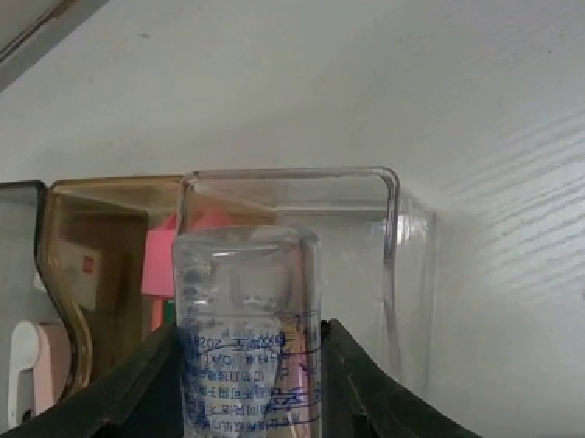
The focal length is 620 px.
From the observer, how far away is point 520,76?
233 millimetres

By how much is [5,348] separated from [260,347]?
9.64 inches

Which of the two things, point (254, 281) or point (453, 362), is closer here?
point (254, 281)

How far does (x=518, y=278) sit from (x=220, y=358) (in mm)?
135

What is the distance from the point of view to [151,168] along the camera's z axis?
0.33 meters

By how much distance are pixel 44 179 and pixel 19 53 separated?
97mm

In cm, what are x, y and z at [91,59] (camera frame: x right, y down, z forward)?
(-11.9, -9.4, 36.5)

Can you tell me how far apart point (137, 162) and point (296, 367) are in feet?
0.74

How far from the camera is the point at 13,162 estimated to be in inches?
15.43

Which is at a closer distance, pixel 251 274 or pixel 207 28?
pixel 251 274

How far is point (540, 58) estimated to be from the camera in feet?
0.76

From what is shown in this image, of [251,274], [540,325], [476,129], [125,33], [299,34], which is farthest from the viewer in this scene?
[125,33]

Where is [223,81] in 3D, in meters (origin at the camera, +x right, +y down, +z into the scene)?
(-0.034, -0.068, 0.308)

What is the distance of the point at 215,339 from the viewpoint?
0.13 m

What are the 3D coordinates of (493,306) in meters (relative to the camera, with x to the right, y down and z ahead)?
(0.074, 0.033, 0.227)

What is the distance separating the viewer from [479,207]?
0.769ft

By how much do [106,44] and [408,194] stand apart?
212mm

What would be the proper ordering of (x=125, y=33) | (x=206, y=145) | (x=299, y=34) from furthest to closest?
(x=125, y=33) > (x=206, y=145) > (x=299, y=34)

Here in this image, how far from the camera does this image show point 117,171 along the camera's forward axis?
1.118ft

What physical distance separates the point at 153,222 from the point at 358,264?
11.6cm

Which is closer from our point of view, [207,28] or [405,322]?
[405,322]

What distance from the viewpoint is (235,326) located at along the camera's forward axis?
13.1cm

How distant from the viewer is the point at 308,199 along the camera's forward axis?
266mm
